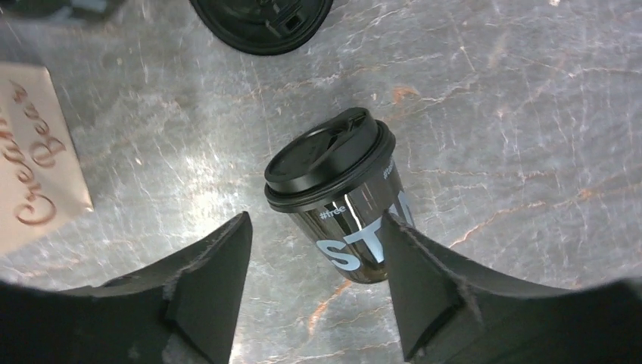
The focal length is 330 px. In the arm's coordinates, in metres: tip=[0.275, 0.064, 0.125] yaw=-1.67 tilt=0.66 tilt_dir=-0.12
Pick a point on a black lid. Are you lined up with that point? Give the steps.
Black lid: at (334, 186)
Spot straight below the gripper: (316, 199)
Gap right in the picture: about 0.010 m
Gap up in the picture: about 0.008 m
Picture right, in the arm's axes = (cos(yaw), sin(yaw)) = (cos(-1.67), sin(-1.67)) = (-0.099, -0.995)
Picture up, in the arm's axes = (-sin(yaw), cos(yaw)) = (0.995, -0.099)
Move = gap right * picture right + gap up * picture up = 0.010 * (-0.099, -0.995) + 0.008 * (0.995, -0.099) = (0.007, -0.011) m
New position = tip + move = (0.275, 0.064) + (0.007, -0.011) = (0.282, 0.053) m
Distance to move = sqrt(0.007^2 + (-0.011)^2) = 0.013 m
Lined up (within 0.02 m)? 0.013 < 0.02, so yes
